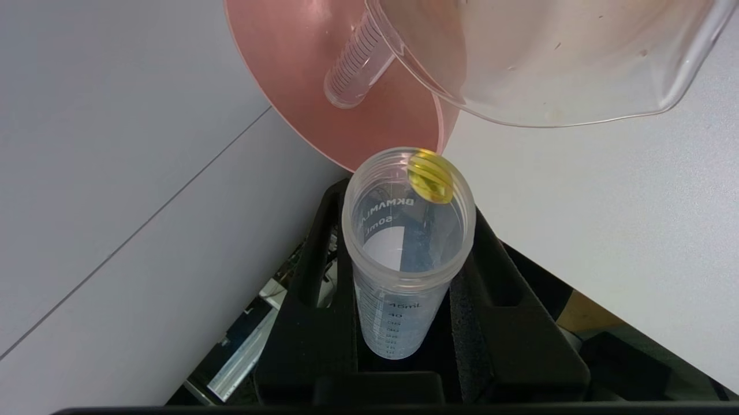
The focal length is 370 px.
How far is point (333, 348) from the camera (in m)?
0.069
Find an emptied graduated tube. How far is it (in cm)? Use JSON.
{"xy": [365, 58], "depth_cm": 21.3}
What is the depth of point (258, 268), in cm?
66.7
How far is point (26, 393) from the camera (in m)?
0.342
